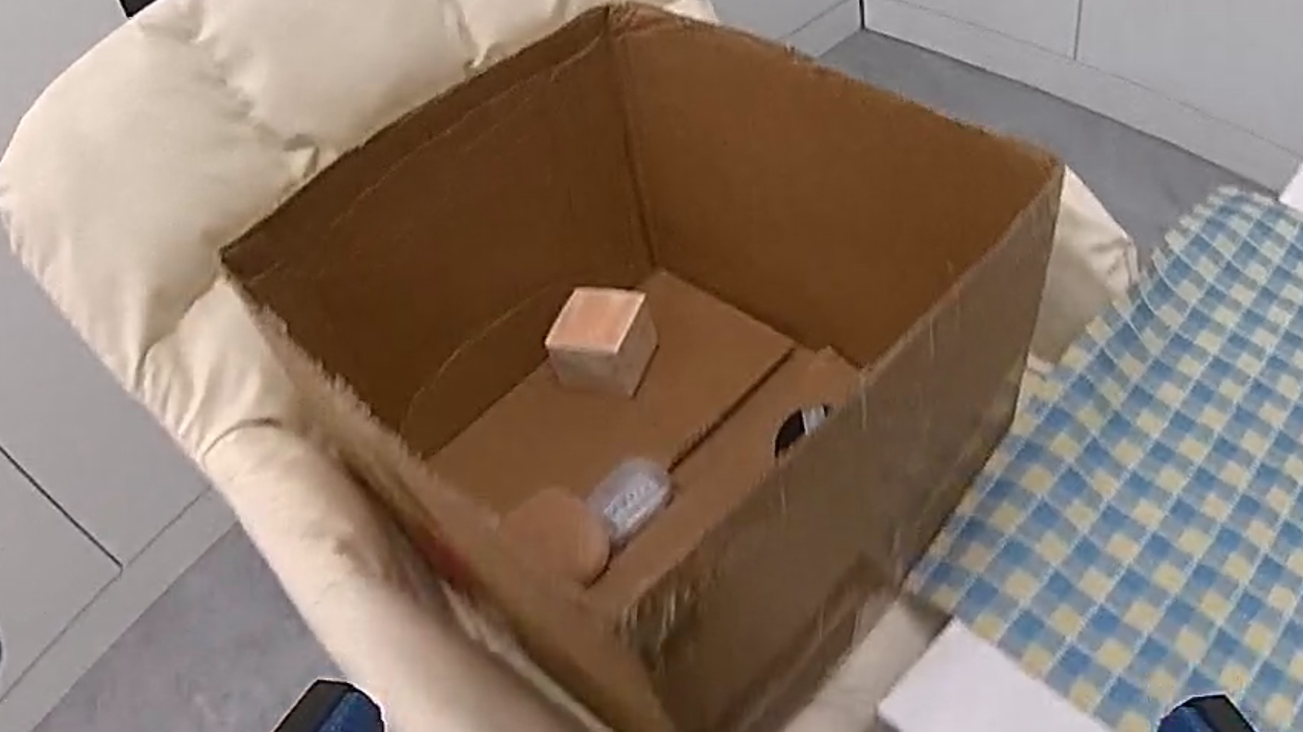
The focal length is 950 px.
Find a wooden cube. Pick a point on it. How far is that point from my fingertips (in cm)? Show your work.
Where the fingertips would meet: pixel (772, 691), depth ~ 12.9 cm
Wooden cube: pixel (600, 342), depth ~ 57.1 cm
Forward = object depth - fingertip depth = 57.1 - 12.9 = 44.2 cm
Right of the fingertips ~ -10.1 cm
Down from the fingertips ~ -9.0 cm
Distance = sqrt(forward**2 + right**2 + down**2) = sqrt(44.2**2 + (-10.1)**2 + (-9.0)**2) = 46.2 cm
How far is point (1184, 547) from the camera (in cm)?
46.1
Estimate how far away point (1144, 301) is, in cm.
55.0
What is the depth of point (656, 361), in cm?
62.0
